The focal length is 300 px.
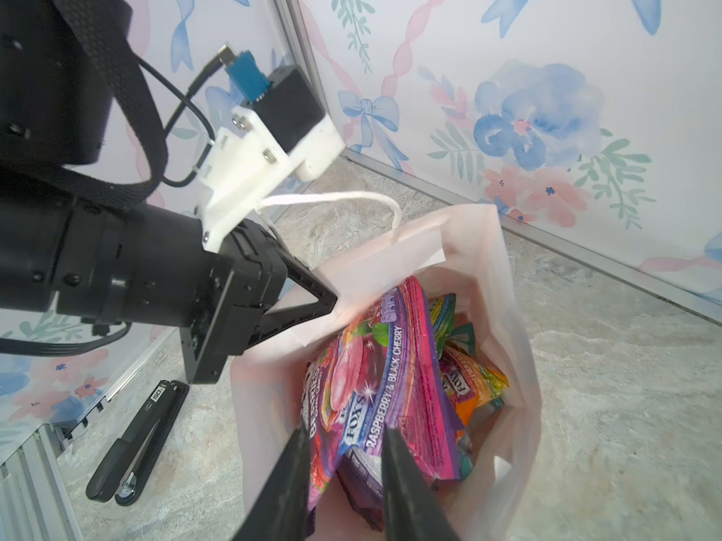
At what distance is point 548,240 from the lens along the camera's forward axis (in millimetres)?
487

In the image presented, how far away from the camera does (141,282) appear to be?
0.443 feet

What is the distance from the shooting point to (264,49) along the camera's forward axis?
1.675 ft

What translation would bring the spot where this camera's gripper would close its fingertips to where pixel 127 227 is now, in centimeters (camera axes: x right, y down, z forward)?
(-9.9, -6.9, 3.7)

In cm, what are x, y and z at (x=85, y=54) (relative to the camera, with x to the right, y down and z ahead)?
(-8.6, -6.4, 9.1)

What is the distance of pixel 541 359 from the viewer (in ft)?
1.326

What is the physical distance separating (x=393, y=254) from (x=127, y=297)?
0.524 feet

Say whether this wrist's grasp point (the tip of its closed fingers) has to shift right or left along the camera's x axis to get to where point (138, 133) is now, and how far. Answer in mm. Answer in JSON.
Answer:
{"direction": "left", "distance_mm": 76}

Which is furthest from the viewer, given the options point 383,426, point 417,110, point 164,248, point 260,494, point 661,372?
point 417,110

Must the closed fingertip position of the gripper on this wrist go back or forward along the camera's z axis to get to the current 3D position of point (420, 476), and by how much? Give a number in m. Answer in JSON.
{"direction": "back", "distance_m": 0.023}

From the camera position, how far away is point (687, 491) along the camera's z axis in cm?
32.3

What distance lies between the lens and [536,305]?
1.430 ft

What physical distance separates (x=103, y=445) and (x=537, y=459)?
0.611 m

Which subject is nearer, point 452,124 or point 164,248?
point 164,248

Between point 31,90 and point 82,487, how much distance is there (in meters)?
0.578

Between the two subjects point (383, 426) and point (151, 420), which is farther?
point (151, 420)

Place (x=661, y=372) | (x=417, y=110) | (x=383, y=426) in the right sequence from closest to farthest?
(x=383, y=426), (x=661, y=372), (x=417, y=110)

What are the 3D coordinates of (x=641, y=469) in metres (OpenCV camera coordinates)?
(0.294, 0.197, 0.336)

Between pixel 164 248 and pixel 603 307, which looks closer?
pixel 164 248

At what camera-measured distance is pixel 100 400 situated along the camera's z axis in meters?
0.509

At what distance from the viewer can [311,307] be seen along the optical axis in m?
0.222

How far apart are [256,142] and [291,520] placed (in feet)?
0.478

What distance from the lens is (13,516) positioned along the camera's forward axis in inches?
16.67

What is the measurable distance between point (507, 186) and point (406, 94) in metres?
0.211

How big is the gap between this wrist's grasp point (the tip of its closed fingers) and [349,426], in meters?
0.131

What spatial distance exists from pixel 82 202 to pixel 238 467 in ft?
1.314

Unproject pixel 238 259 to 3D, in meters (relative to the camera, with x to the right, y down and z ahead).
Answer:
(-0.056, -0.005, 0.135)
